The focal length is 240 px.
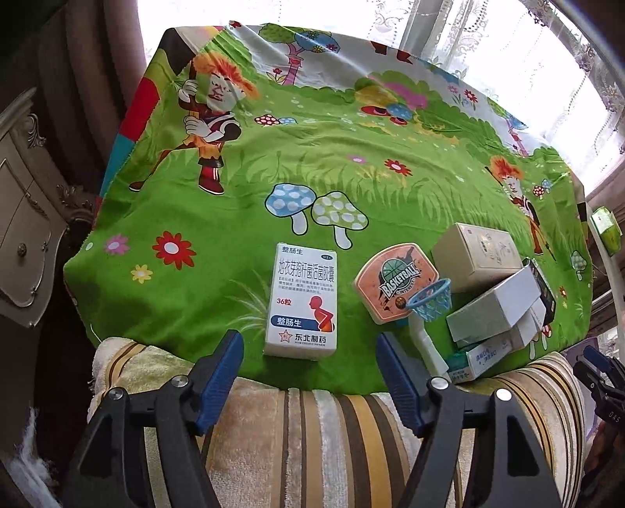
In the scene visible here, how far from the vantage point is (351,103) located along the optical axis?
1.195ft

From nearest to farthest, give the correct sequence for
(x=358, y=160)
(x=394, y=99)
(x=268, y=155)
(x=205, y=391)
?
(x=205, y=391)
(x=268, y=155)
(x=358, y=160)
(x=394, y=99)

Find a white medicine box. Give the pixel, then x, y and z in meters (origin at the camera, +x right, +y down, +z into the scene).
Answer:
(302, 301), at (-0.003, 0.018, 0.142)

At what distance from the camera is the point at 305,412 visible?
11.5 centimetres

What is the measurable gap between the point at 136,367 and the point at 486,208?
45.1 centimetres

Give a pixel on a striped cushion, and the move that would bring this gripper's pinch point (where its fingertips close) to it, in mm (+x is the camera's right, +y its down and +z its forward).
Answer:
(312, 449), offset (2, 50, -39)

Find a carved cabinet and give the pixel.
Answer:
[23, 218]

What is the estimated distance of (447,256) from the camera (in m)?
0.204

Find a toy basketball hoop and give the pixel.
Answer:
(402, 289)

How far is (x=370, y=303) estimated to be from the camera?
6.19 inches

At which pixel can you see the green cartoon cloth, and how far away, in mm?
(351,167), 274 mm

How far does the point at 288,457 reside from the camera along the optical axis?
0.280 ft

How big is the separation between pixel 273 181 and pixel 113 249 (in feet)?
0.544

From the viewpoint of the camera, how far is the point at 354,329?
0.597 feet

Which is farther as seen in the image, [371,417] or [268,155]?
[268,155]

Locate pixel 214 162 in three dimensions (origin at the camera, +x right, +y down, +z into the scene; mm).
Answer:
(-98, -113, 220)

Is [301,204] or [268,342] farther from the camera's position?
[301,204]

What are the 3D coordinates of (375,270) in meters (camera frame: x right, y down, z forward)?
(0.048, 0.000, 0.167)

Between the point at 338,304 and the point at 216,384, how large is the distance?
0.126m

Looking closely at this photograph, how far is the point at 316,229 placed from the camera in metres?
0.217

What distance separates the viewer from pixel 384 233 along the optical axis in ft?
0.765

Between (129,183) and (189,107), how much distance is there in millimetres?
125
